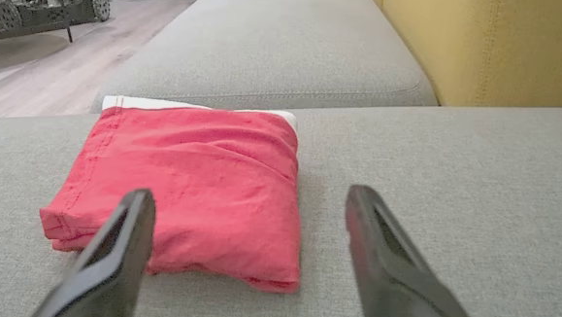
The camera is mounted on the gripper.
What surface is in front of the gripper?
It is a grey upholstered surface, like a sofa seat.
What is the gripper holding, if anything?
Nothing is held between its fingers
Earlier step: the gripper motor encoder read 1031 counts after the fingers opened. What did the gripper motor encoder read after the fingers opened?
It read 1031 counts.
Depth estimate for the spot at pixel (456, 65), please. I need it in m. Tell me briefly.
The spot at pixel (456, 65) sits about 0.683 metres away.
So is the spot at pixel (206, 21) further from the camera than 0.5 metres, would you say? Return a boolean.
true
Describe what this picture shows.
A folded red piece of fabric with a white edge lies on a grey upholstered seat, with two dark gripper fingers in the foreground and a yellow upholstered section at the upper right.
